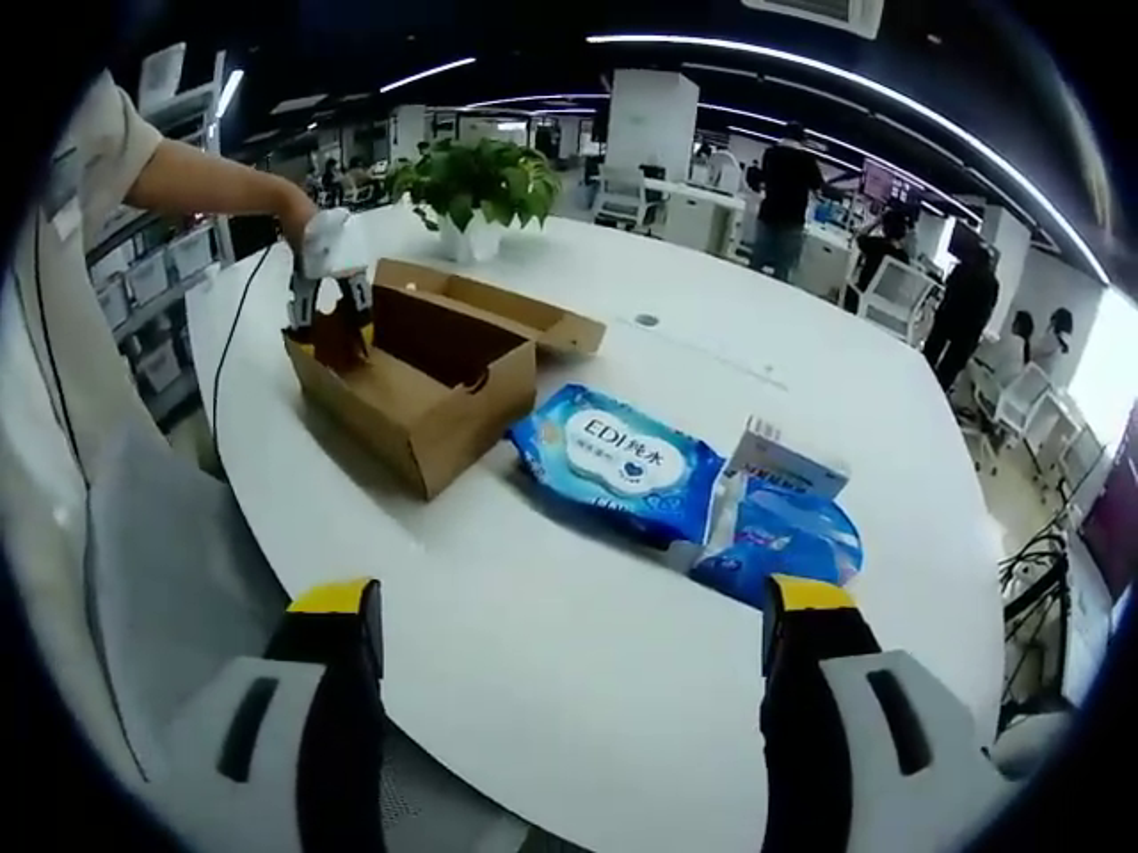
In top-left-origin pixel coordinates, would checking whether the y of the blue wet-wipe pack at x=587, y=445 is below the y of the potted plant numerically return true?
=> no
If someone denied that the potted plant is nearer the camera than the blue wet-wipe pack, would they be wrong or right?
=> right
